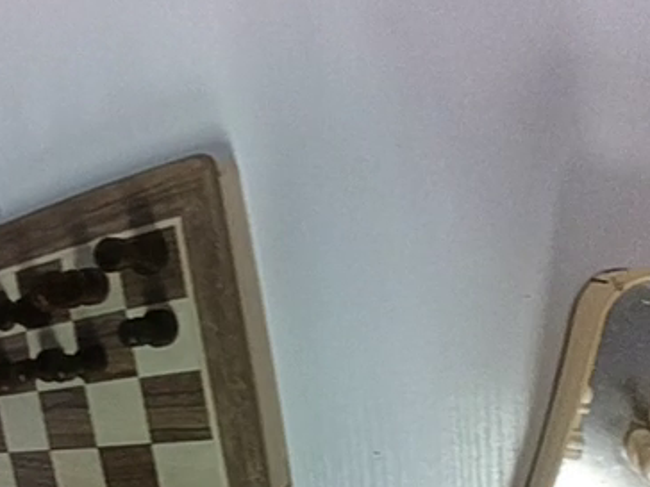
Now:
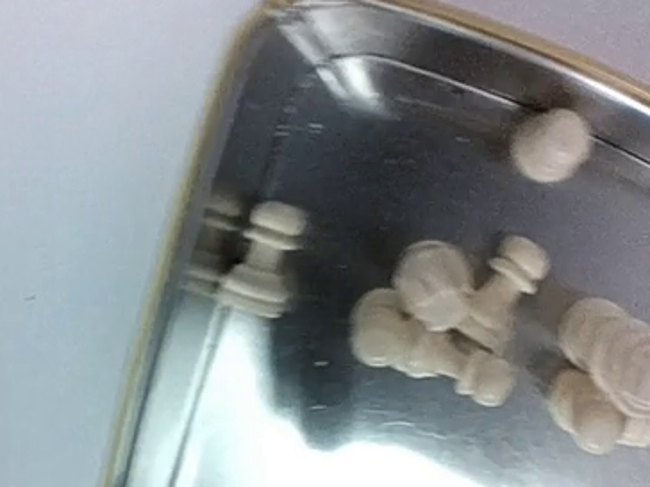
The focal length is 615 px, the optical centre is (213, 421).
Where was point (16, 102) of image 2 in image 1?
[353, 300]
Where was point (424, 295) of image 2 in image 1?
out of view
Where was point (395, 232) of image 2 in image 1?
[644, 390]
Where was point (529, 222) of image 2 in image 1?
out of view
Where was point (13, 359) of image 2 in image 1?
out of view
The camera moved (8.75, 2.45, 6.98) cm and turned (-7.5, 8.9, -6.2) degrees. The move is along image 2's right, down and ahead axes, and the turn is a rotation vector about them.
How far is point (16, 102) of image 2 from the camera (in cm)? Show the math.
Match in image 1: (353, 300)
Lens distortion: too large to triangulate
Estimated depth ≈ 16.8 cm
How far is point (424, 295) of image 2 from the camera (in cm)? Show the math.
Match in image 1: out of view, so can't triangulate
Estimated depth ≈ 11.3 cm
